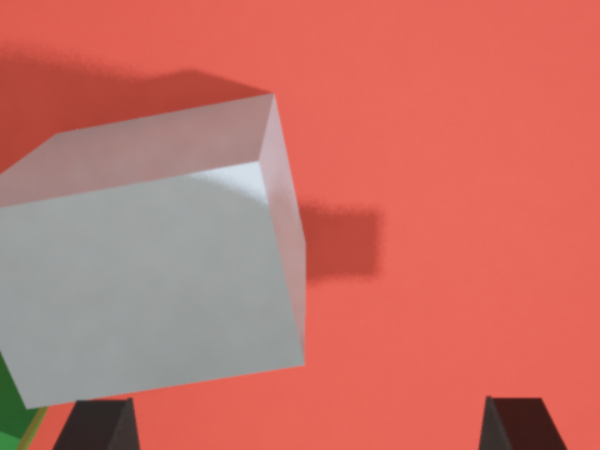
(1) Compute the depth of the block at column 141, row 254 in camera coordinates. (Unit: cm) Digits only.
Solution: 12.3
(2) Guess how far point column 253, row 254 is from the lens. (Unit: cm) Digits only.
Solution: 12.3
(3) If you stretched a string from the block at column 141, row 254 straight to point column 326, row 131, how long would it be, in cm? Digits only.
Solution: 7.2
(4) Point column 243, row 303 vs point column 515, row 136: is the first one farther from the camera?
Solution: Nope
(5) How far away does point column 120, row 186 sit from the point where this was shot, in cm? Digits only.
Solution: 11.8
